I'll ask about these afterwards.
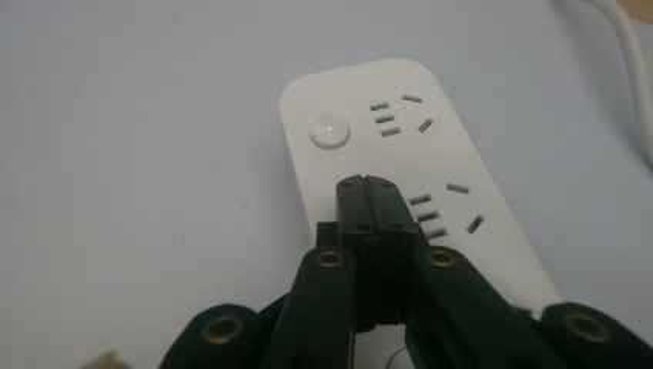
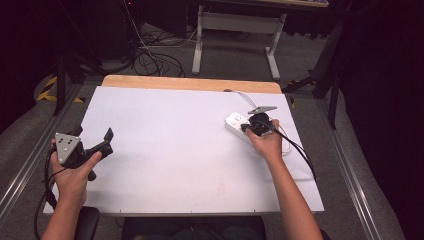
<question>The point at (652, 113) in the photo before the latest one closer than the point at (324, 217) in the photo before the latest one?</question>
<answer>no</answer>
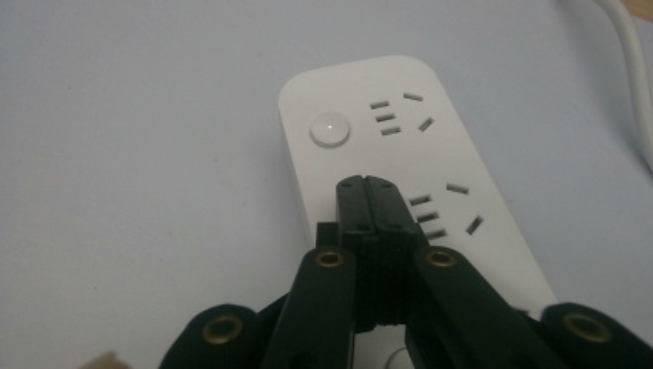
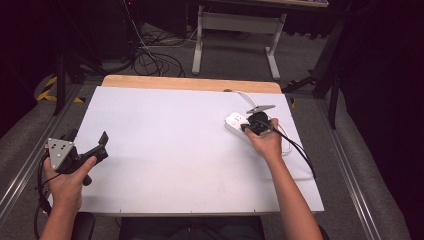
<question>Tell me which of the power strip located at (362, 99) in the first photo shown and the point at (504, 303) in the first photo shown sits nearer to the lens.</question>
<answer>Comparing the power strip located at (362, 99) in the first photo shown with the point at (504, 303) in the first photo shown, the nearer to the camera is the point at (504, 303) in the first photo shown.</answer>
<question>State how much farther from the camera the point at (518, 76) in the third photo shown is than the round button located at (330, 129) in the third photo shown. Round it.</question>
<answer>The point at (518, 76) in the third photo shown is more remote from the camera than the round button located at (330, 129) in the third photo shown by 2 inches.</answer>
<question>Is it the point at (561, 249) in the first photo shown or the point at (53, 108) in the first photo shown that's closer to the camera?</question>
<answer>Of the point at (53, 108) in the first photo shown and the point at (561, 249) in the first photo shown, the one nearer the lens is the point at (561, 249) in the first photo shown.</answer>
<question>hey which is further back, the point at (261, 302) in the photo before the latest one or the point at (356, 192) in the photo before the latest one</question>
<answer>Of the point at (261, 302) in the photo before the latest one and the point at (356, 192) in the photo before the latest one, the more remote from the camera is the point at (261, 302) in the photo before the latest one.</answer>
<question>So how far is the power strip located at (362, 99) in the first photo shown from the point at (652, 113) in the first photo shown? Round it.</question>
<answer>The power strip located at (362, 99) in the first photo shown and the point at (652, 113) in the first photo shown are 6 inches apart.</answer>
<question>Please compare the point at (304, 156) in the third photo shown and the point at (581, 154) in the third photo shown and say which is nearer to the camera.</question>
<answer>For the point at (304, 156) in the third photo shown versus the point at (581, 154) in the third photo shown, closer to the camera is the point at (304, 156) in the third photo shown.</answer>
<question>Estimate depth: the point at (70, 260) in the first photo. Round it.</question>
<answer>The camera sees the point at (70, 260) in the first photo at a depth of 5 inches.</answer>
